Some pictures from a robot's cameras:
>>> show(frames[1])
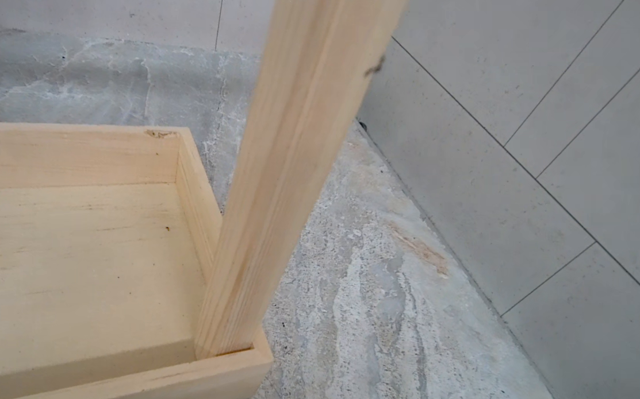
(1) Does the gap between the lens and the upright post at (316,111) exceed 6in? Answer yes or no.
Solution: No
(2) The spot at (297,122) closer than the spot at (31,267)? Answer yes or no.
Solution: Yes
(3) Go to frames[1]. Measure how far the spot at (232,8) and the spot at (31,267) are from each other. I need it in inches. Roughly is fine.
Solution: 13
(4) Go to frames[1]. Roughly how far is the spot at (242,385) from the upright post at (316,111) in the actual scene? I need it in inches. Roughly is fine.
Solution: 5
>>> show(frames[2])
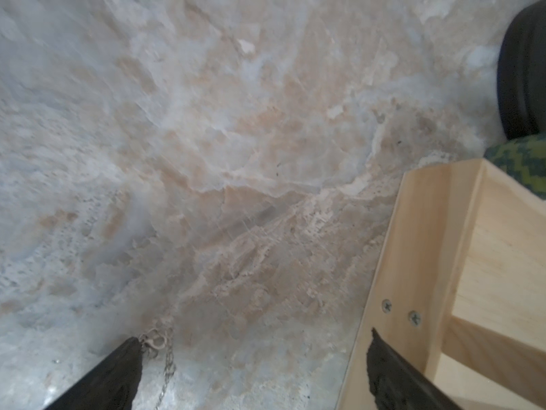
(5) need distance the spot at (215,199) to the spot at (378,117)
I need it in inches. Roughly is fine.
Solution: 4
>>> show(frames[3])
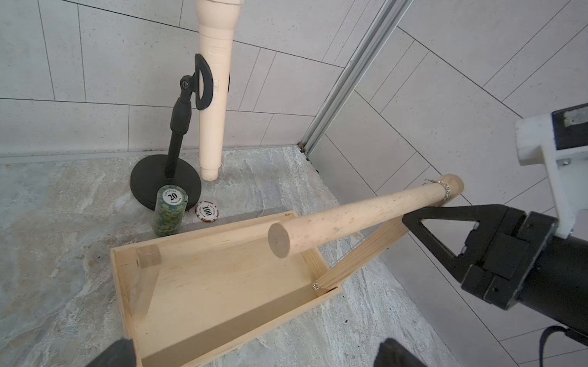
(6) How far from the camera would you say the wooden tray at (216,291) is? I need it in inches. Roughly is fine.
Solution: 13
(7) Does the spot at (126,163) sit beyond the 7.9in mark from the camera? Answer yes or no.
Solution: Yes
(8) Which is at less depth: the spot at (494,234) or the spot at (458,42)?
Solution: spot at (494,234)
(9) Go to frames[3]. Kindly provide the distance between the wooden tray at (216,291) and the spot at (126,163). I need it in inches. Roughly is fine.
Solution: 10
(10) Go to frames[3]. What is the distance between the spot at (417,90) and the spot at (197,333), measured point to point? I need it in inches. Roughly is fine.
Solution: 22
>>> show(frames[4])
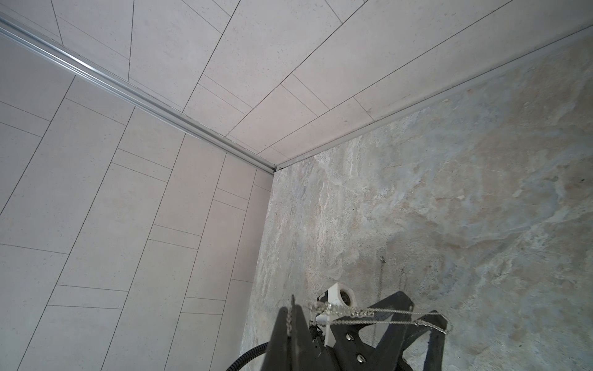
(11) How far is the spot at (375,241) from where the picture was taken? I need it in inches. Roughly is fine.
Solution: 15
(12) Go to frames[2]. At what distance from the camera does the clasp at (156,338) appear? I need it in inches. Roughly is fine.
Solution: 4
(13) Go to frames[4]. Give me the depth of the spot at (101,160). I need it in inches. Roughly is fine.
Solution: 20
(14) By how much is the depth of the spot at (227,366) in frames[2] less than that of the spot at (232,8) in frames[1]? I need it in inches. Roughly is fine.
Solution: 12
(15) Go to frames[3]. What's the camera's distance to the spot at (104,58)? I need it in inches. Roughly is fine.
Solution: 13
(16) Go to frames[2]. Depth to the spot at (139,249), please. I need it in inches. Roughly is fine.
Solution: 4
